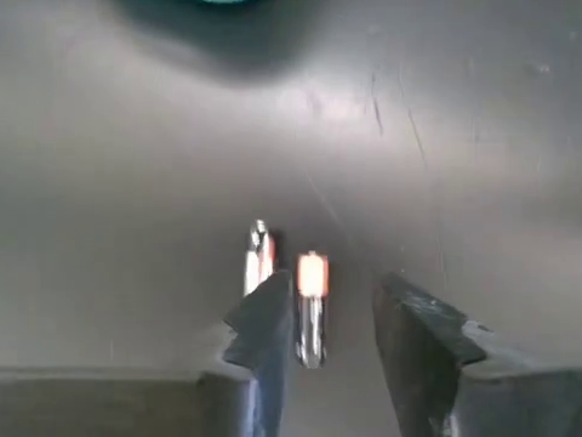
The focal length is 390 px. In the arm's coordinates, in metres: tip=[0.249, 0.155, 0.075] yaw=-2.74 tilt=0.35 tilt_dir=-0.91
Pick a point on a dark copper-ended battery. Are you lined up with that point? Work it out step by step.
Dark copper-ended battery: at (313, 304)
Where the gripper would land: (327, 256)
Error right in the image ≈ -0.006 m
Error up in the image ≈ -0.022 m
Image right, in the arm's axes = (cos(yaw), sin(yaw)) = (cos(-2.74), sin(-2.74)) = (-0.920, -0.391)
Image up, in the arm's axes = (-sin(yaw), cos(yaw)) = (0.391, -0.920)
Move = error right × image right + error up × image up = -0.006 × (-0.920, -0.391) + (-0.022) × (0.391, -0.920) = (-0.003, 0.023) m
Goal = tip + move = (0.249, 0.155) + (-0.003, 0.023) = (0.246, 0.178) m
Distance to move = √((-0.003)² + 0.023²) = 0.023 m
Lined up (within 0.02 m)? 0.023 ≥ 0.02, so no
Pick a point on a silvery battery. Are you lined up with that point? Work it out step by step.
Silvery battery: at (258, 257)
Where the gripper would land: (327, 256)
Error right in the image ≈ -0.032 m
Error up in the image ≈ -0.001 m
Image right, in the arm's axes = (cos(yaw), sin(yaw)) = (cos(-2.74), sin(-2.74)) = (-0.920, -0.391)
Image up, in the arm's axes = (-sin(yaw), cos(yaw)) = (0.391, -0.920)
Move = error right × image right + error up × image up = -0.032 × (-0.920, -0.391) + (-0.001) × (0.391, -0.920) = (0.029, 0.013) m
Goal = tip + move = (0.249, 0.155) + (0.029, 0.013) = (0.278, 0.168) m
Distance to move = √(0.029² + 0.013²) = 0.032 m
Lined up (within 0.02 m)? 0.032 ≥ 0.02, so no
